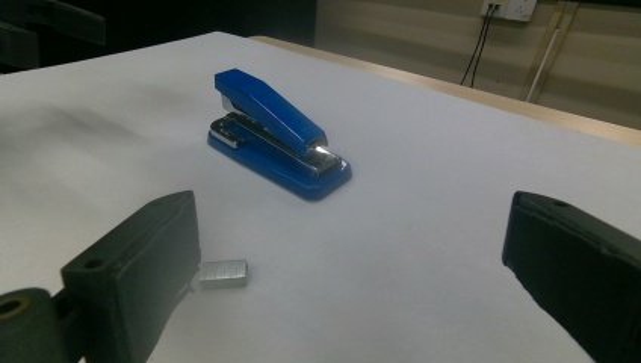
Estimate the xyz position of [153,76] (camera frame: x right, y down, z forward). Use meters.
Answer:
(-0.221, -0.139, 0.433)

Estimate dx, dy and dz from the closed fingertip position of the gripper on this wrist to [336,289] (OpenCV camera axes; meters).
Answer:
(0.000, 0.052, 0.064)

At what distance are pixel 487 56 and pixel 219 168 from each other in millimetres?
1385

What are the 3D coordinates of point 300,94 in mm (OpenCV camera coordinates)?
(-24, -103, 391)

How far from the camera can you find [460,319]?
0.537ft

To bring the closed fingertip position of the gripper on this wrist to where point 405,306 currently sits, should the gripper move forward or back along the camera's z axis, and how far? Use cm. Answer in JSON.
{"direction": "forward", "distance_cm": 5.7}

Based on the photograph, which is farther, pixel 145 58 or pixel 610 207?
pixel 145 58

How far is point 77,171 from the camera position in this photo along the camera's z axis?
259 millimetres

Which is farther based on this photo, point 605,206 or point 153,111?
point 153,111

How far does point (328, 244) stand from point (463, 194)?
0.113 metres

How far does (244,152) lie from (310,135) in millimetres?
63

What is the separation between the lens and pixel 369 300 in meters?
0.172

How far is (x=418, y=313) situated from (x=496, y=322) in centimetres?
3.9

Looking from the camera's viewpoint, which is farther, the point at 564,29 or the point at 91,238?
the point at 564,29

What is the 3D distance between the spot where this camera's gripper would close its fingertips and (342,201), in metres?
0.123

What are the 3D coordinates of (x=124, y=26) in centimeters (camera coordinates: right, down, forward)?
(-51.1, -40.5, 85.4)

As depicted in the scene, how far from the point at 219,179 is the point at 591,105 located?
147.2cm

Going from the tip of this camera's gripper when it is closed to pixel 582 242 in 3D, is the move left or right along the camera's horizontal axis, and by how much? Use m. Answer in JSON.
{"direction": "right", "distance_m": 0.042}

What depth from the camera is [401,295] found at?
174 mm

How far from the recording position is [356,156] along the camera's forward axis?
28.4 centimetres

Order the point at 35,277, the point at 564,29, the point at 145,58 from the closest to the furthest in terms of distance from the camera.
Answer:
the point at 35,277, the point at 145,58, the point at 564,29

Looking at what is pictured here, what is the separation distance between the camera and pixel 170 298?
75 mm

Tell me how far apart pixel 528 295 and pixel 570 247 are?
0.442 ft

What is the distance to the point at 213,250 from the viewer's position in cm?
19.7

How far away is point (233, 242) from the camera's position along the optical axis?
20.2cm

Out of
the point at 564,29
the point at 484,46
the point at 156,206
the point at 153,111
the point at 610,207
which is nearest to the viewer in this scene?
the point at 156,206

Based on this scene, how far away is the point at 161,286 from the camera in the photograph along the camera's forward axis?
0.071 meters
